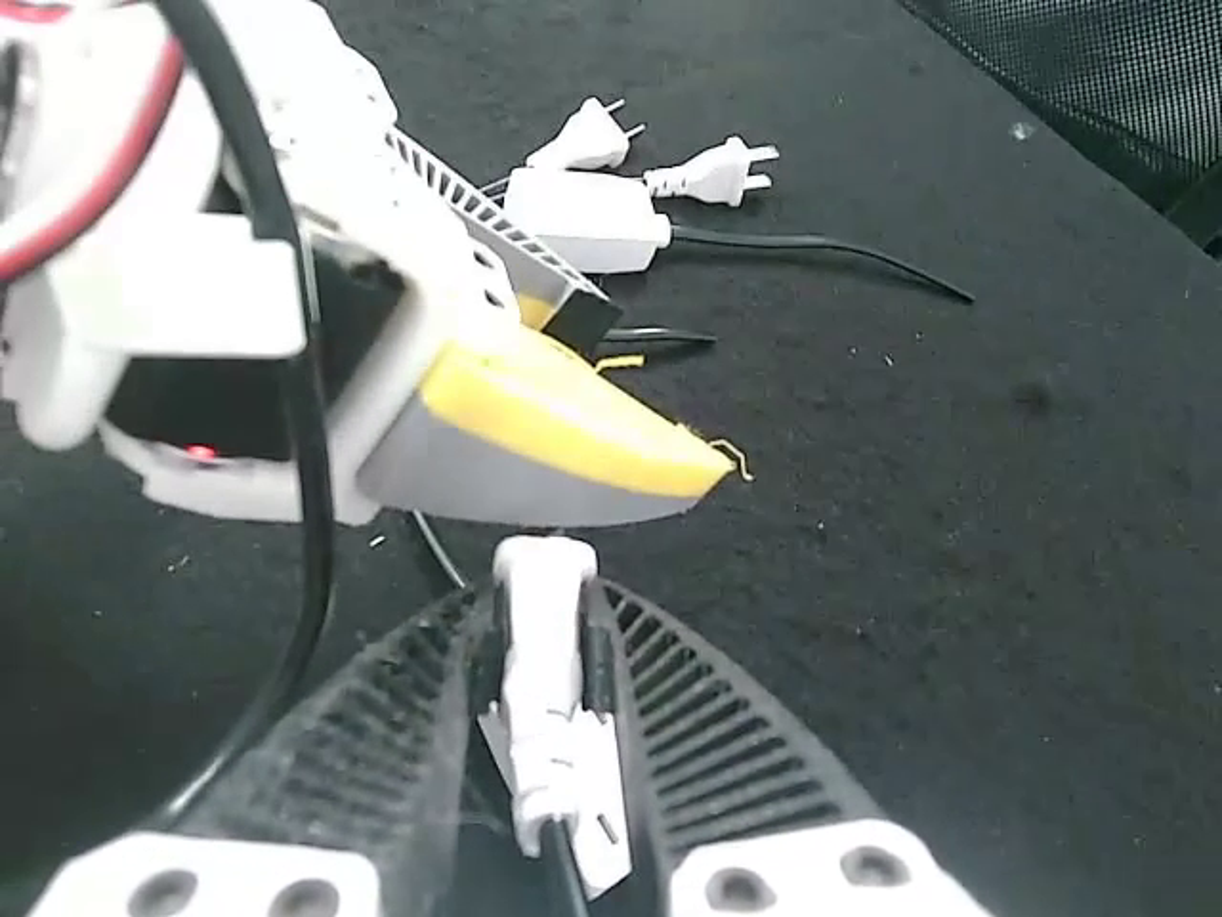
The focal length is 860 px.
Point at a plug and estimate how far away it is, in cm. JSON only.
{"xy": [715, 176], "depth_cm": 30.4}
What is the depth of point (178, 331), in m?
0.083
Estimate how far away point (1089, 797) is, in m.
0.230
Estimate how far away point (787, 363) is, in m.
0.282
